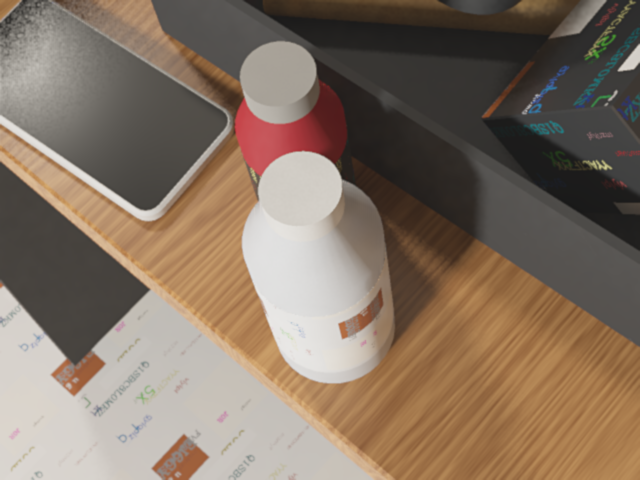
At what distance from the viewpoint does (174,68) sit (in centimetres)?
62.8

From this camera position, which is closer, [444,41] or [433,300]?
[433,300]

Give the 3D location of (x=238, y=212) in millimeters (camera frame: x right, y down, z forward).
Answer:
(-39, -13, 589)

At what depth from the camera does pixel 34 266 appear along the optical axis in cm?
130.8

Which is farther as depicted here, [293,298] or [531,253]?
[531,253]

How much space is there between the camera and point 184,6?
590 mm

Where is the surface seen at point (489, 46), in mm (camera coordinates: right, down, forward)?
(85, -97, 610)

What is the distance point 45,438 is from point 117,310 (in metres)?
0.18

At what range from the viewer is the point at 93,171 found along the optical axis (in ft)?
1.96

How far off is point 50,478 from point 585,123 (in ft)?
3.66

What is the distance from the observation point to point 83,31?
633 millimetres

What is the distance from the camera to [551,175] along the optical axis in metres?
0.54

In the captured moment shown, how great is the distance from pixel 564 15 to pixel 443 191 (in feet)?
0.37

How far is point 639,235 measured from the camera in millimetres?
559

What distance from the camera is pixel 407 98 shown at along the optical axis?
603 millimetres

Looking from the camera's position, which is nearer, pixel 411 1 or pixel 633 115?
pixel 633 115

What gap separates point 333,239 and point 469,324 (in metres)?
0.13
